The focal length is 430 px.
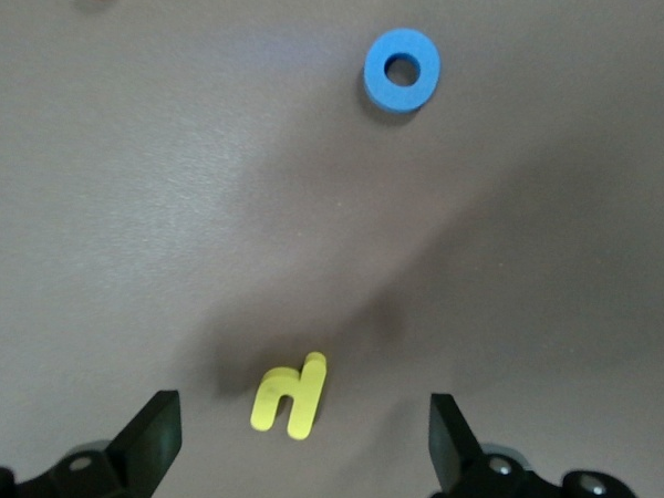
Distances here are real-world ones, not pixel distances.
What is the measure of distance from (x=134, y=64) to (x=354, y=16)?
3.02 inches

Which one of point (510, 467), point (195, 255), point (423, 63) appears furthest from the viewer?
point (195, 255)

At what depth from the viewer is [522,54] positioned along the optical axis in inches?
5.59

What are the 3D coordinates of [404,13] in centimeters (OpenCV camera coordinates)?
(2.4, -7.8, 14.1)

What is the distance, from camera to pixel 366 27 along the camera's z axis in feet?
0.466

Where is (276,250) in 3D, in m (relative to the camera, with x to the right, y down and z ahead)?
(-0.020, 0.001, 0.157)

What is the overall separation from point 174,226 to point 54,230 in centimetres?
4.5

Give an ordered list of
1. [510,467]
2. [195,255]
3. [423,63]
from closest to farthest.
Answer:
[510,467], [423,63], [195,255]

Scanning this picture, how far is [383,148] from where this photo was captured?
14.9 cm

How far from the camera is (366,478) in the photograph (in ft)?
0.573

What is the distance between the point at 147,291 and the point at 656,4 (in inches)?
7.95

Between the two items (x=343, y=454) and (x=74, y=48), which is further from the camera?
(x=343, y=454)

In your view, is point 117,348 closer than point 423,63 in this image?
No

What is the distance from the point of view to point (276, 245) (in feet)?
0.515

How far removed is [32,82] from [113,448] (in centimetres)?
12.5

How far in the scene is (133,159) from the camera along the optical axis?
15.2 centimetres

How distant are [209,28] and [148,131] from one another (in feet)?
0.134

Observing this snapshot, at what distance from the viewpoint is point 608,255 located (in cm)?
15.4

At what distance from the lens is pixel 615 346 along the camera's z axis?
161mm

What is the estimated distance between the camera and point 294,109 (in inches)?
5.81

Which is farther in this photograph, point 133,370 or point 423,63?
point 133,370

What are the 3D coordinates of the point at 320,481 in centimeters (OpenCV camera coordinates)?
(-0.5, 9.6, 17.6)

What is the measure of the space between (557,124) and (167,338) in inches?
6.38
